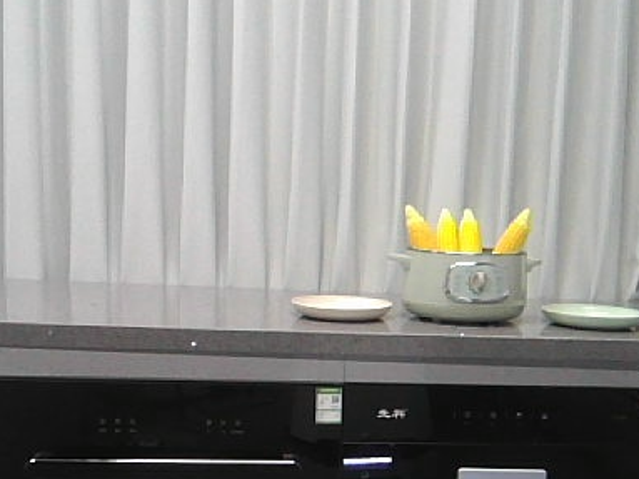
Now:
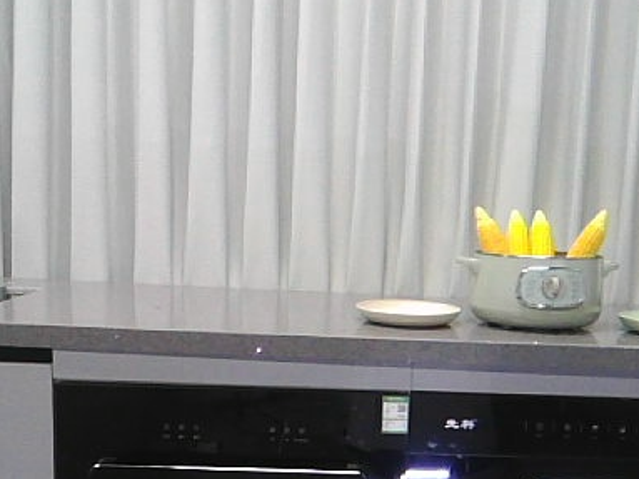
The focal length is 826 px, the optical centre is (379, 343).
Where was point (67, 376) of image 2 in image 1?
[2, 372]
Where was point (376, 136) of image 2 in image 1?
[310, 135]
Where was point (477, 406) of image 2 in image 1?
[408, 396]
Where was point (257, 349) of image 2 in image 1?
[194, 344]
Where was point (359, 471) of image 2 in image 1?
[294, 460]
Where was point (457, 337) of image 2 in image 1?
[389, 331]
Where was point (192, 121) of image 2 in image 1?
[127, 119]
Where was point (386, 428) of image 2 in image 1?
[320, 418]
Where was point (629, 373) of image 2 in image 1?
[550, 362]
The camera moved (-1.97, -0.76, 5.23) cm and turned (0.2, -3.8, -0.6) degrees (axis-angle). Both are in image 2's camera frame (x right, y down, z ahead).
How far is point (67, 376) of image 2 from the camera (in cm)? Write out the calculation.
In image 1: (2, 372)
Lens distortion: small
Without the rotation = (2, 372) rotated by (-0.2, 3.8, 0.6) degrees = (66, 370)
Shift in y = 370 - 376 = -6 px, too small to triangulate
Estimated depth ~ 134.0 cm
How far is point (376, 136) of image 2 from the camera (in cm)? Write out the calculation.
In image 1: (310, 135)
Lens distortion: small
Without the rotation = (310, 135) rotated by (-0.2, 3.8, 0.6) degrees = (367, 138)
Shift in x = 367 - 376 = -9 px, too small to triangulate
Estimated depth ~ 191.1 cm
